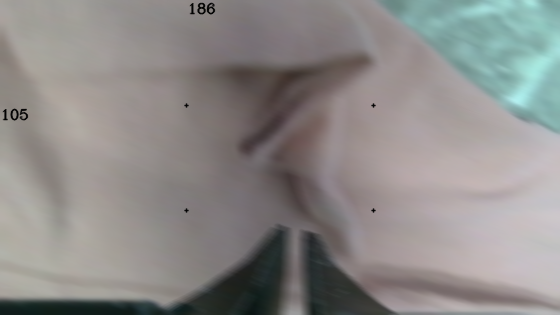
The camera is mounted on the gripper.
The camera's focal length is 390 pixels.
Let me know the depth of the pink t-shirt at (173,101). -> The pink t-shirt at (173,101) sits about 0.142m away.
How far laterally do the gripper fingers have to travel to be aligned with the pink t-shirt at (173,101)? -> For the pink t-shirt at (173,101): 0.045m to the left.
